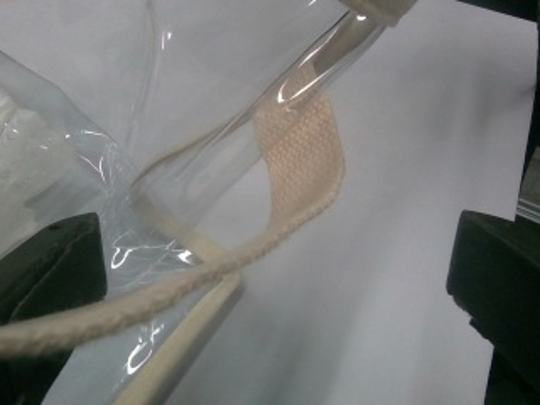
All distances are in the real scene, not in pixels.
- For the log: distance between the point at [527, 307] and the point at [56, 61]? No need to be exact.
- 13 in
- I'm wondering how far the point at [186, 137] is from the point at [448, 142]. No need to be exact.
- 8 in
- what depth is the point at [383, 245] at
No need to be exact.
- 8 in
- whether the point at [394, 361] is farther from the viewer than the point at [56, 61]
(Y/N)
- N
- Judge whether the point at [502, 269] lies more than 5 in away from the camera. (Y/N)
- N
